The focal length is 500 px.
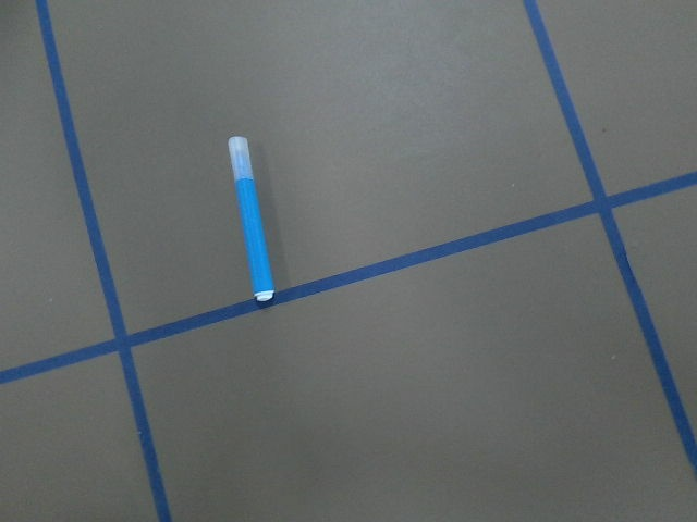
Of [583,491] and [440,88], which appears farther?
[440,88]

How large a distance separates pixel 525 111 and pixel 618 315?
17.4 cm

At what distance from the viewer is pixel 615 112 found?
39.5cm

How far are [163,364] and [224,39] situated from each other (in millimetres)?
280

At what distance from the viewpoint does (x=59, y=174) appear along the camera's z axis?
433 mm

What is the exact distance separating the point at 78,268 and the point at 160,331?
0.090 metres

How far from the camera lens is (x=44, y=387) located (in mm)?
411

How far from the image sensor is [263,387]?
1.294ft

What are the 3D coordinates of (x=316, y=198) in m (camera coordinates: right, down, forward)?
(-0.026, -0.050, 0.409)

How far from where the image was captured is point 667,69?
15.58 inches

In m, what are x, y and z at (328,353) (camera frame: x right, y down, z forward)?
(-0.016, 0.074, 0.393)

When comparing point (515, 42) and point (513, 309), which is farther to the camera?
point (515, 42)

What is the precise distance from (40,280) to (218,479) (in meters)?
0.223

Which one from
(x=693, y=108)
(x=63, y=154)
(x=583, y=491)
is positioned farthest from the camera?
(x=63, y=154)

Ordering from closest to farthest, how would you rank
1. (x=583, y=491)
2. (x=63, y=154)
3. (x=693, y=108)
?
(x=583, y=491) → (x=693, y=108) → (x=63, y=154)

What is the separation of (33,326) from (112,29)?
268 millimetres

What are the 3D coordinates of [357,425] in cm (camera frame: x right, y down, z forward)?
(0.7, 12.8, 38.5)

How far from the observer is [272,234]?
0.409 metres

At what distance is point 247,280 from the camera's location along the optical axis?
1.330 feet

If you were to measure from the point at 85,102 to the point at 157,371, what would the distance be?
243 mm

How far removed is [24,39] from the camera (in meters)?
0.453

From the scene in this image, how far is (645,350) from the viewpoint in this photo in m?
0.373
